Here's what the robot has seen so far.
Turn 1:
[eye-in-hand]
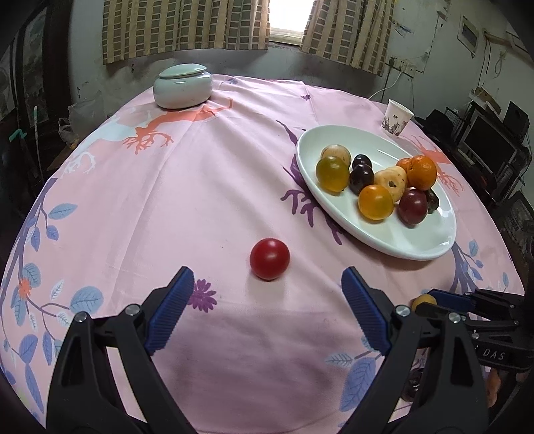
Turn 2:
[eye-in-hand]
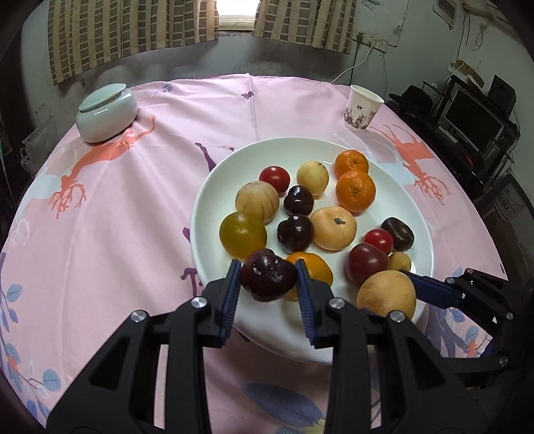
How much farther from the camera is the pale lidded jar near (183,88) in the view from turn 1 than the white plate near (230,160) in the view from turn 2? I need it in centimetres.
12.1
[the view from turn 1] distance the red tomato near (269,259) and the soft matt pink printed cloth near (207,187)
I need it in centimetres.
11.6
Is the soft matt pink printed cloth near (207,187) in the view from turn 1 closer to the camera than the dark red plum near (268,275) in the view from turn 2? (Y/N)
N
